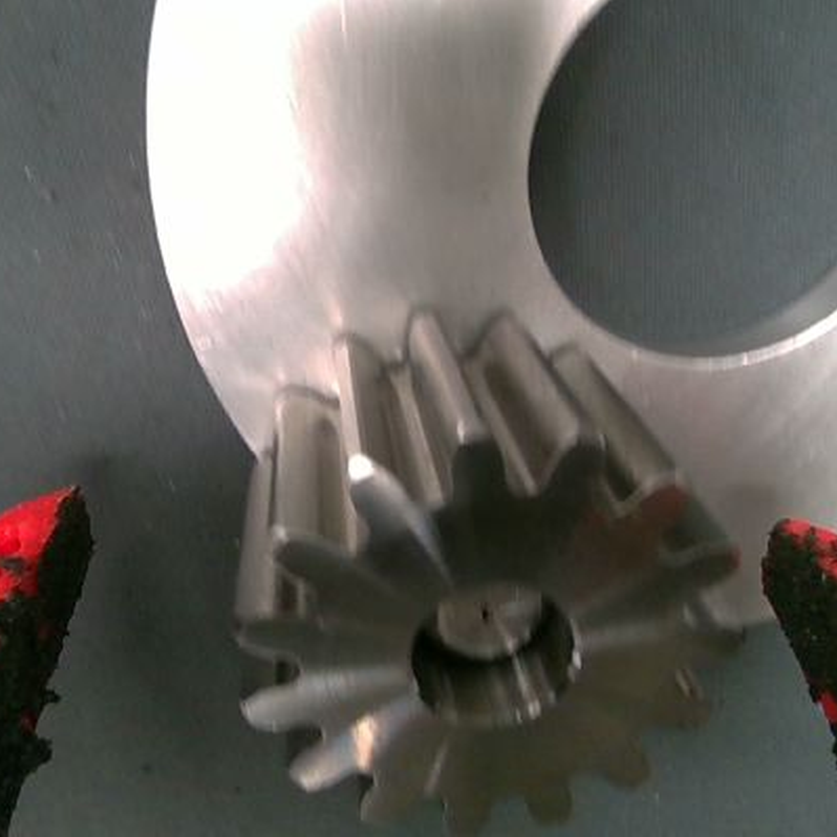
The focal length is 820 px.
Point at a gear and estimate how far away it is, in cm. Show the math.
Location: (481, 559)
Opposite edges: (240, 573), (728, 573)
Apparent span = 728 - 240 = 488 px
Actual span ≈ 4.8 cm
Distance from the camera = focal length * actual span / apparent span = 820 * 4.8 / 488 = 8.1 cm
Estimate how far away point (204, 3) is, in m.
0.087
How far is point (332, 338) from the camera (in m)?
0.101
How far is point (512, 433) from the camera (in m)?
0.081
